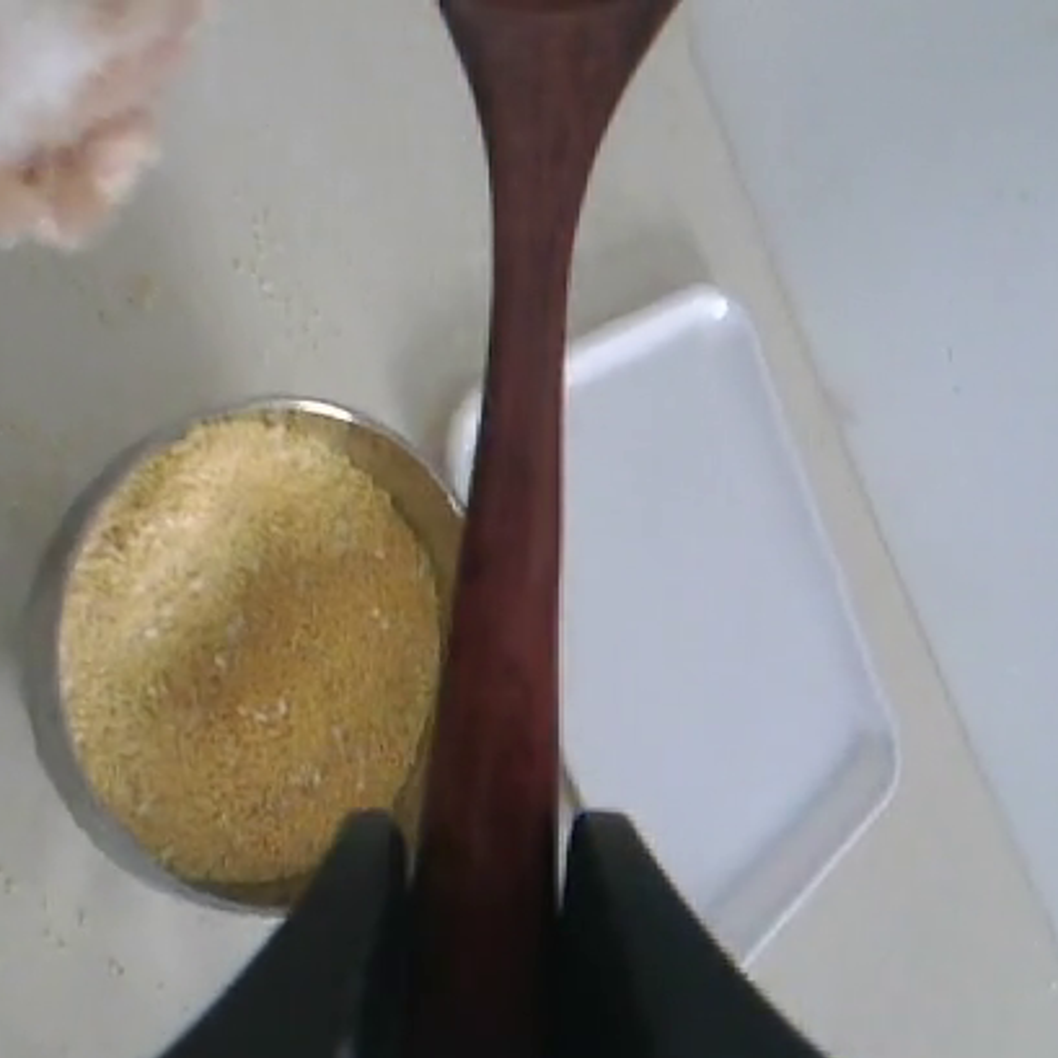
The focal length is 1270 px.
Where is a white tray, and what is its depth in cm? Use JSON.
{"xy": [723, 712], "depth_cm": 54.6}
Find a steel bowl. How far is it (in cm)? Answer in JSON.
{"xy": [425, 503], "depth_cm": 38.0}
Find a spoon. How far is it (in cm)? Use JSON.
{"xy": [552, 65], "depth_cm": 12.8}
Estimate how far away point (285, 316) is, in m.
0.42
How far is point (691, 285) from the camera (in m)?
0.55
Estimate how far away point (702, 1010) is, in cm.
8.3
